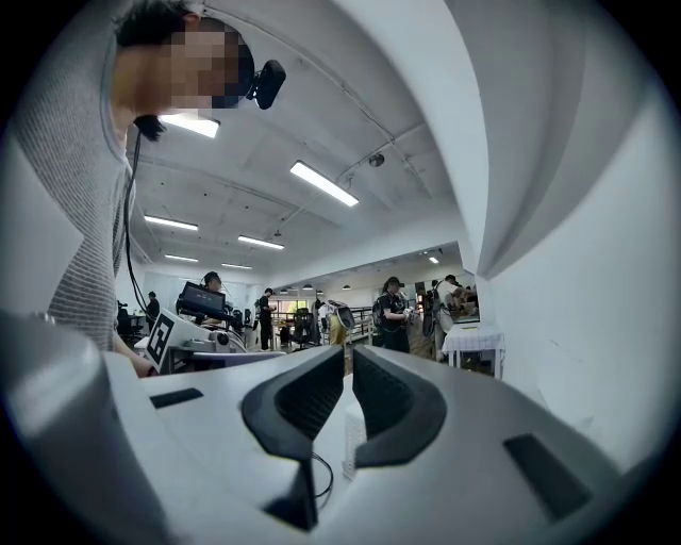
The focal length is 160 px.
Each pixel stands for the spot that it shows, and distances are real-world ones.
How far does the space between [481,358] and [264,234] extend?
613.8 centimetres

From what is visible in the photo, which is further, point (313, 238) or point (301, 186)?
point (313, 238)

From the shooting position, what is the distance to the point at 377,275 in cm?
543.7

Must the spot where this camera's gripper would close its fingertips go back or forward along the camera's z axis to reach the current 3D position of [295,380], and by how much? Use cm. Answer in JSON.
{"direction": "back", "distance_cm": 4.5}

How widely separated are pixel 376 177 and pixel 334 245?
2376mm

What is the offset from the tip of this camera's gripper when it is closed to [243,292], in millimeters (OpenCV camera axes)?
(-3682, 769, 4949)

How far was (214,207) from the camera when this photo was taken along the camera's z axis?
3127 mm

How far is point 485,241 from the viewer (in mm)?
732

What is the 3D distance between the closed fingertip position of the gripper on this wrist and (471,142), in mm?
552

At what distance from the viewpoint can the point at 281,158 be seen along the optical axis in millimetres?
2081

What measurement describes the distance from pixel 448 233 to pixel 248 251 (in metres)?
6.264

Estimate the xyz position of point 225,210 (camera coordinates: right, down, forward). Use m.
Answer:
(-3.078, -1.484, 3.321)

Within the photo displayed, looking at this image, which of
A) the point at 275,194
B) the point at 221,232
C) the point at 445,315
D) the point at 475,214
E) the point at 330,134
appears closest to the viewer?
the point at 475,214

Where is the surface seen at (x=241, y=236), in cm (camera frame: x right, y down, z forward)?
(-266.3, -80.9, 354.1)

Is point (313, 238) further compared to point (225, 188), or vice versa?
point (313, 238)

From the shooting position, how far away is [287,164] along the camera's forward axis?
2.225m

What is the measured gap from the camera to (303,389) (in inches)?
2.54

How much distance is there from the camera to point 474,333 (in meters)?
1.398

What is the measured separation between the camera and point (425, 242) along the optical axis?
292.3cm

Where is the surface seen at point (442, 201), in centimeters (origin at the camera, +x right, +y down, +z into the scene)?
(183.2, -130.2, 269.1)

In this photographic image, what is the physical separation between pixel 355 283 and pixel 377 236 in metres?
2.402

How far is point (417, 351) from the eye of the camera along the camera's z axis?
3.212m

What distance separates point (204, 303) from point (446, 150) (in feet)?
5.185

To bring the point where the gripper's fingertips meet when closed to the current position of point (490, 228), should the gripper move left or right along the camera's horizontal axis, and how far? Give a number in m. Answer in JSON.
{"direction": "right", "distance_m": 0.654}

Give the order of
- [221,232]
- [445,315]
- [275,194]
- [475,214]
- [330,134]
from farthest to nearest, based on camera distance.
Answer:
[221,232], [275,194], [445,315], [330,134], [475,214]

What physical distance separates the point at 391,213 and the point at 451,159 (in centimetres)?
265.3

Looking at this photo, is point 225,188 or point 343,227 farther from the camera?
point 343,227
